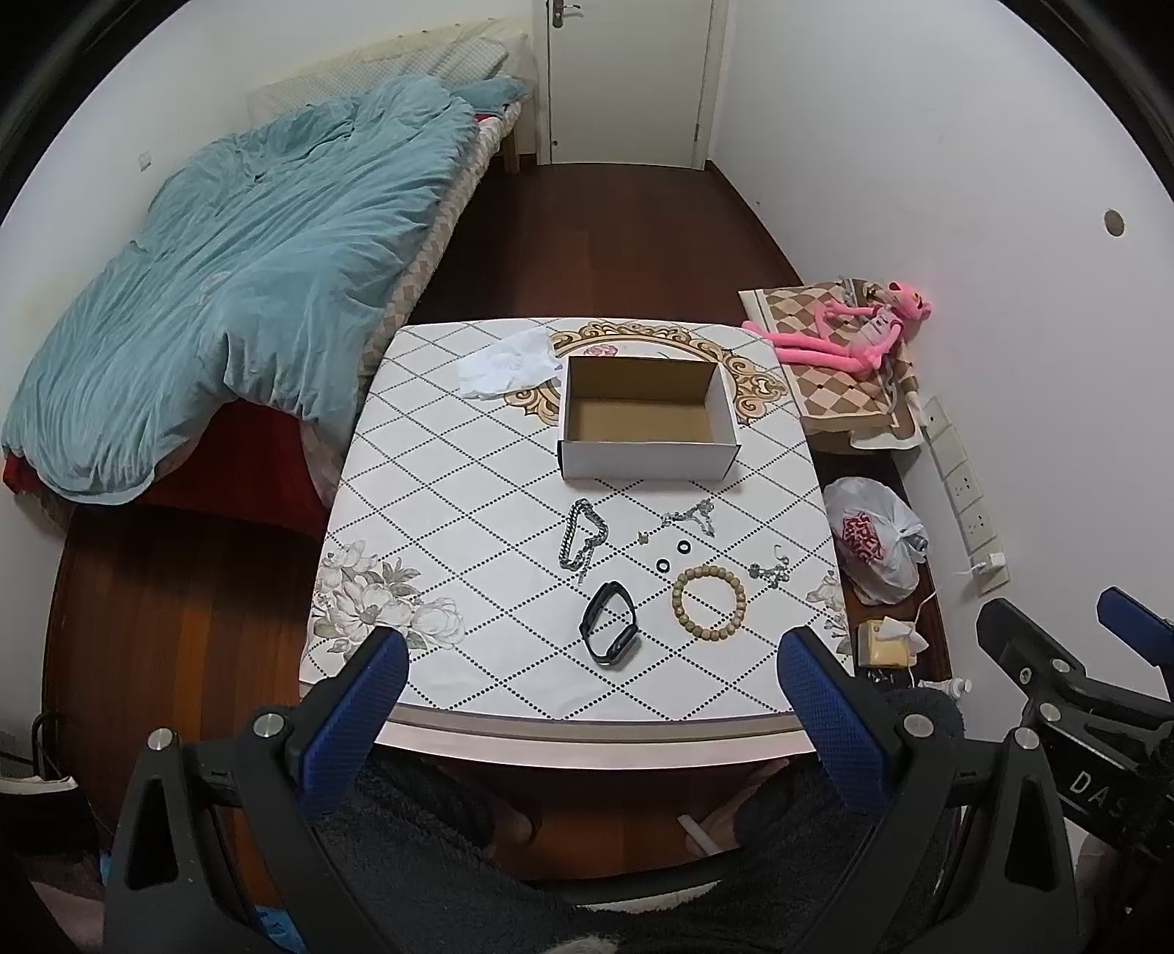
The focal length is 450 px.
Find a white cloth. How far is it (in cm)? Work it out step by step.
Pixel: (507, 362)
Edges: (456, 373), (555, 355)
Span in the image = √((555 - 456)² + (373 - 355)²) = 101 px
Real span ≈ 13.2 cm
Depth = focal length · real span / span in the image = 450 · 13.2 / 101 = 58.8 cm
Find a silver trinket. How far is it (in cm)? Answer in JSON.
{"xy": [769, 572], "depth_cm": 43.9}
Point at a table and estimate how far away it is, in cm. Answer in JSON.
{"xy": [454, 512], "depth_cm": 46.5}
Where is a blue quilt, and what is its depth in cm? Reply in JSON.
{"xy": [235, 293], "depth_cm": 40.8}
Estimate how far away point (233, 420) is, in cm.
49.5
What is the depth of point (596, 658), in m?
0.39
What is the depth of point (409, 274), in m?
0.69
